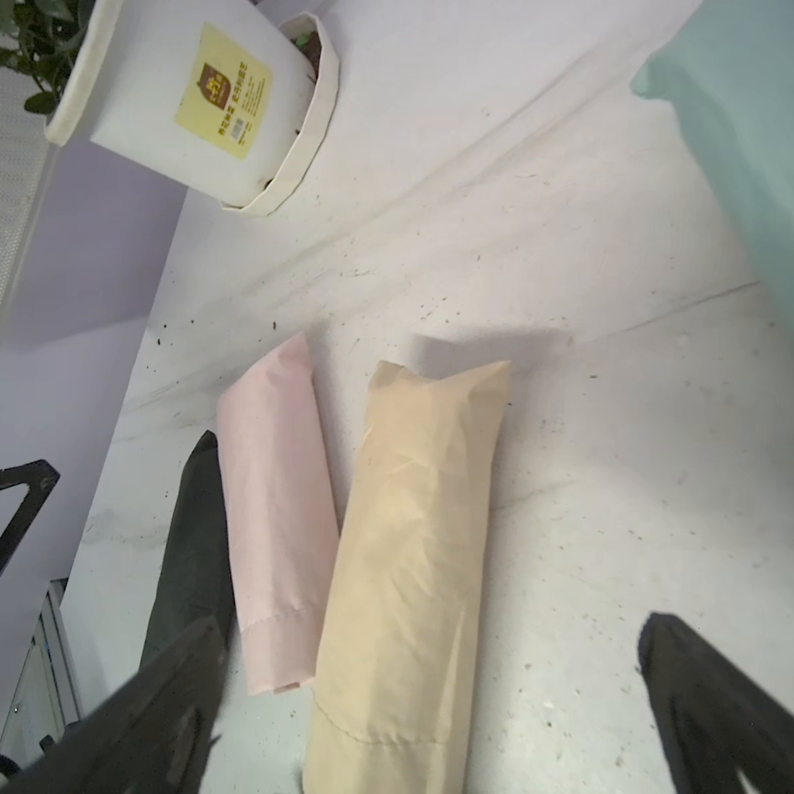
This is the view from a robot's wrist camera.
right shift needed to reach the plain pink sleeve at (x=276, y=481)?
no
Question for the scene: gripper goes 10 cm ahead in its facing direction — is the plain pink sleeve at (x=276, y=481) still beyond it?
yes
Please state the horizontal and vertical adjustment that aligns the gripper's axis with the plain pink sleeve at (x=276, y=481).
8.7 cm left, then 6.4 cm down
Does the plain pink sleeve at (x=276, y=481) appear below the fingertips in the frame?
no
